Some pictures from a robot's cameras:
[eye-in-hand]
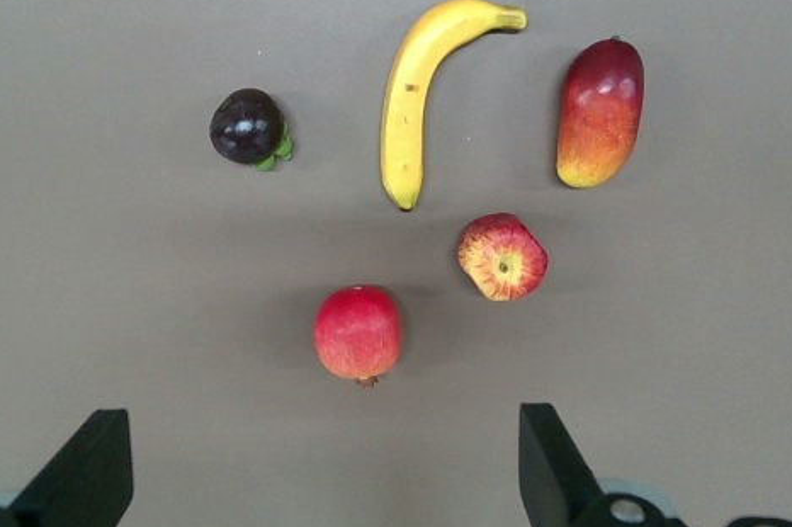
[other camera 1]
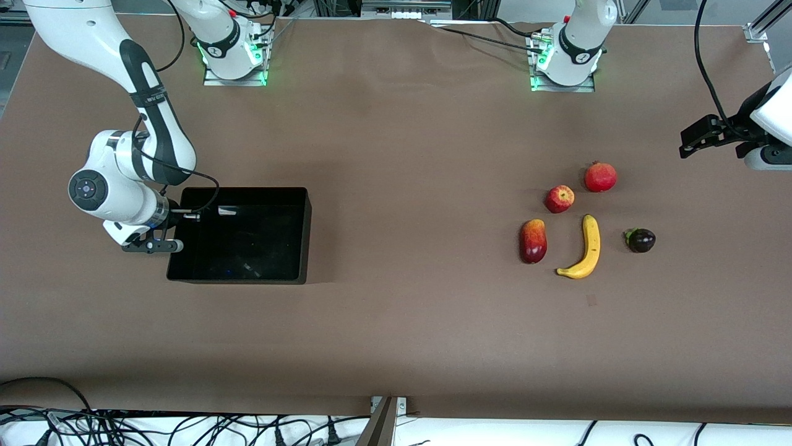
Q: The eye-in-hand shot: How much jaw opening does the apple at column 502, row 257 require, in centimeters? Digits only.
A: 6.1
